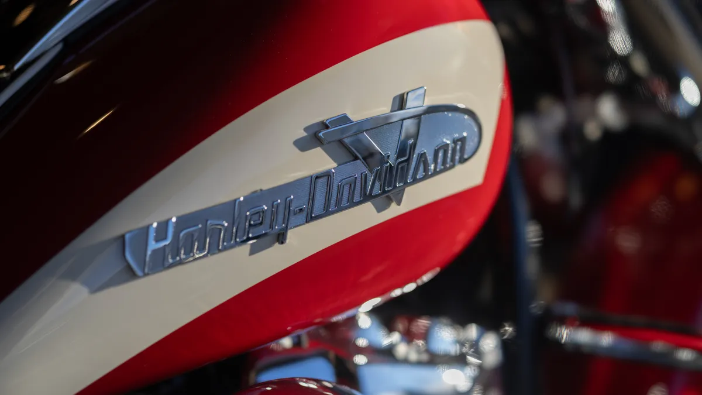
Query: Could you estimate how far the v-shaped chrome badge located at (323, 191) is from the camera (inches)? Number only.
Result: 22.0
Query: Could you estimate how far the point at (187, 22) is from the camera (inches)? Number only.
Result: 21.6
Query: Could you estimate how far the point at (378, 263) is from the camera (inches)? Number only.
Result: 23.7
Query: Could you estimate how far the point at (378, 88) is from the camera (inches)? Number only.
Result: 22.5
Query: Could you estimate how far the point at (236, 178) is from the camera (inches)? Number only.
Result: 21.2
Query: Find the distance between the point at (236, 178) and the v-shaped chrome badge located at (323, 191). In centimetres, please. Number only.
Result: 5.3
